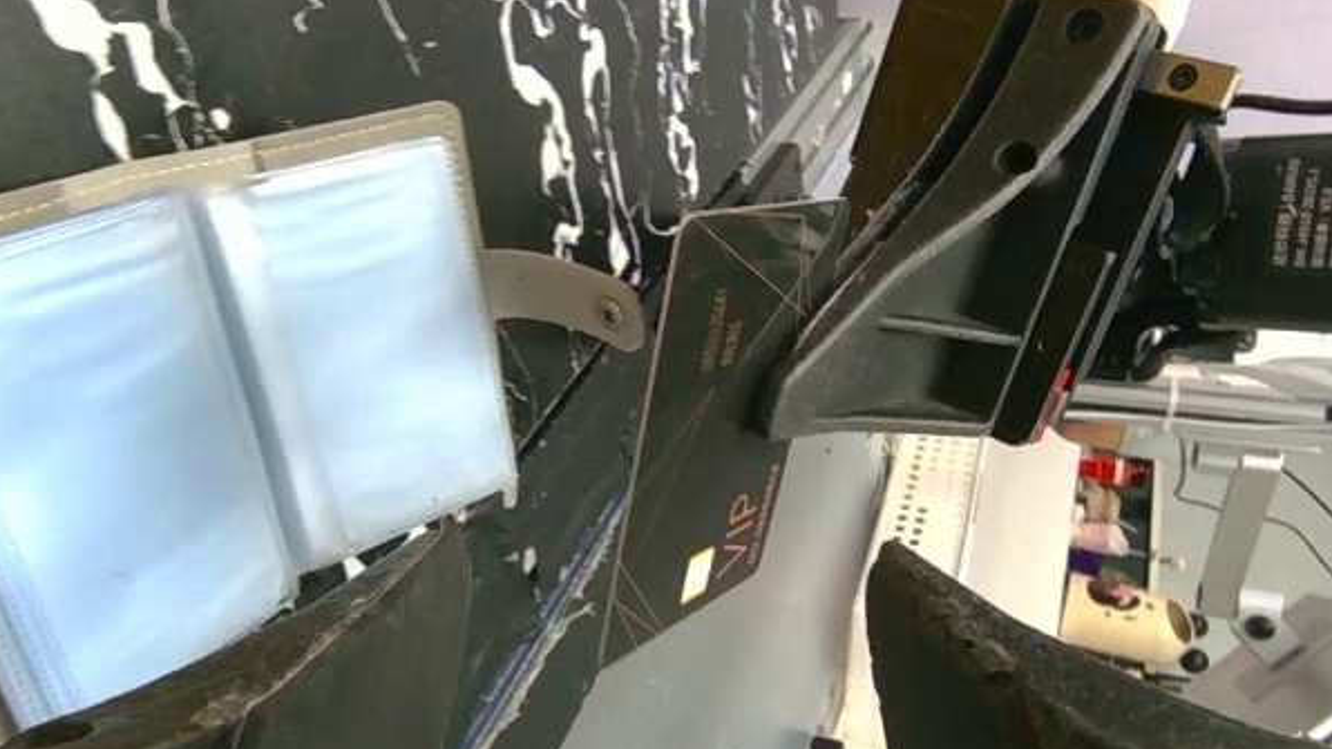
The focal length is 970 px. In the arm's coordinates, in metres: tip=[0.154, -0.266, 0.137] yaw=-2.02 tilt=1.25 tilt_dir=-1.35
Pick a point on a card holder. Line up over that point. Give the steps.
Card holder: pixel (36, 343)
Spot straight below the gripper: (152, 465)
Gap right in the image ~ -0.020 m
Gap up in the image ~ 0.027 m
Image right, in the arm's axes = (cos(yaw), sin(yaw)) = (cos(-2.02), sin(-2.02)) = (-0.434, -0.901)
Image up, in the arm's axes = (-sin(yaw), cos(yaw)) = (0.901, -0.434)
Move = gap right * image right + gap up * image up = -0.020 * (-0.434, -0.901) + 0.027 * (0.901, -0.434) = (0.033, 0.006) m
New position = tip + move = (0.154, -0.266) + (0.033, 0.006) = (0.187, -0.260) m
Distance to move = sqrt(0.033**2 + 0.006**2) = 0.034 m
Lined up to begin with (within 0.02 m)? 0.034 >= 0.02, so no
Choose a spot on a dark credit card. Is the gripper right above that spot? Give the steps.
Dark credit card: pixel (752, 262)
Spot straight below the gripper: (152, 465)
Gap right in the image ~ 0.031 m
Gap up in the image ~ 0.042 m
Image right, in the arm's axes = (cos(yaw), sin(yaw)) = (cos(-2.02), sin(-2.02)) = (-0.434, -0.901)
Image up, in the arm's axes = (-sin(yaw), cos(yaw)) = (0.901, -0.434)
Move = gap right * image right + gap up * image up = 0.031 * (-0.434, -0.901) + 0.042 * (0.901, -0.434) = (0.024, -0.046) m
New position = tip + move = (0.154, -0.266) + (0.024, -0.046) = (0.178, -0.312) m
Distance to move = sqrt(0.024**2 + (-0.046)**2) = 0.052 m
Lined up (within 0.02 m)? 0.052 >= 0.02, so no
